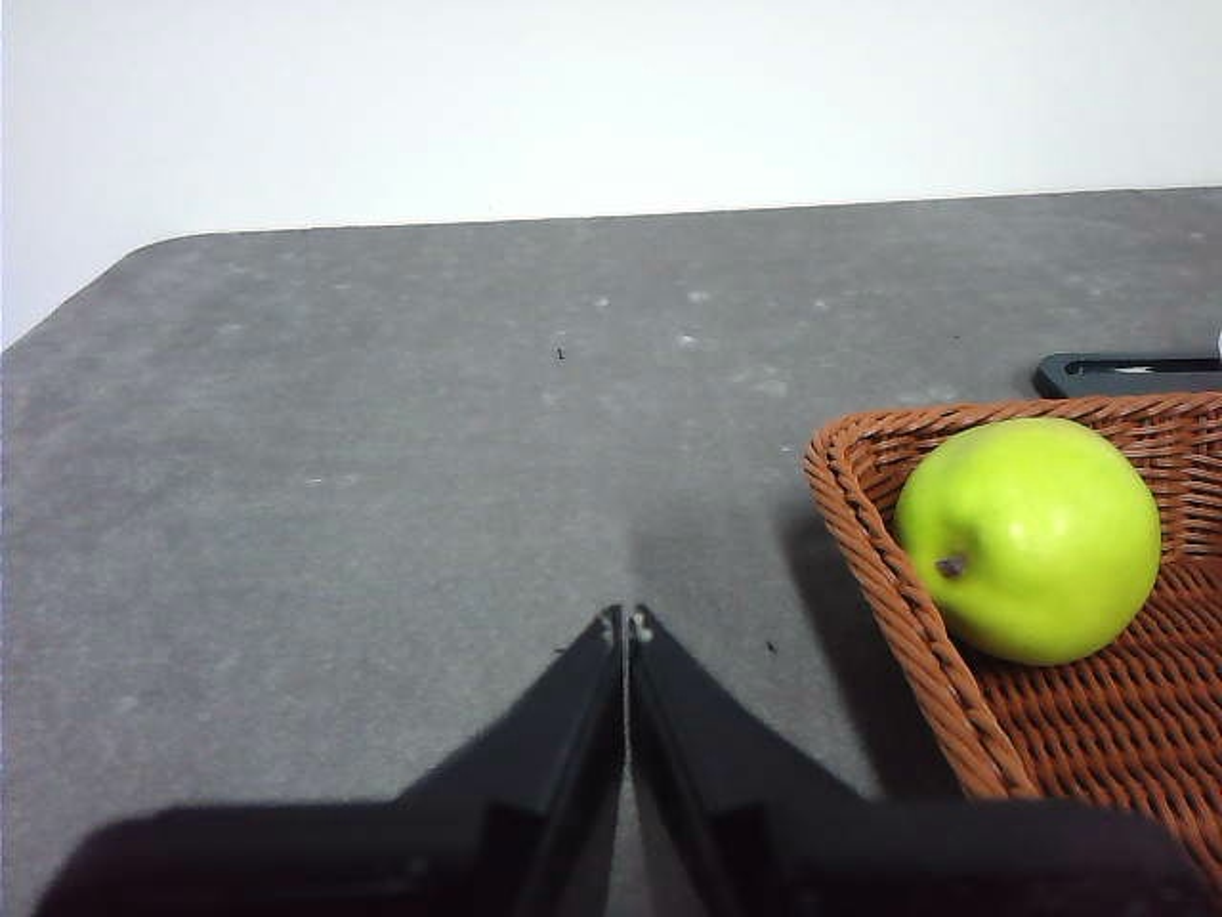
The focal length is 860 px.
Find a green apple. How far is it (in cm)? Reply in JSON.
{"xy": [1028, 533], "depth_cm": 23.4}
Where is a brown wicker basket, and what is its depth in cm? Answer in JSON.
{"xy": [1117, 726], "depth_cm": 25.0}
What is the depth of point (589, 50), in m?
0.661
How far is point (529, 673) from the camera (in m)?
0.291
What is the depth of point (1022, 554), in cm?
23.3
